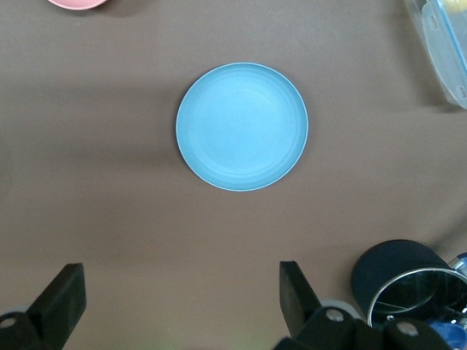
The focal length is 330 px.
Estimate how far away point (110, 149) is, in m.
0.539
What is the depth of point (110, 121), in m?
0.528
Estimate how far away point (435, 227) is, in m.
0.555
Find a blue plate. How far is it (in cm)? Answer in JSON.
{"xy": [242, 119], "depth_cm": 51.8}
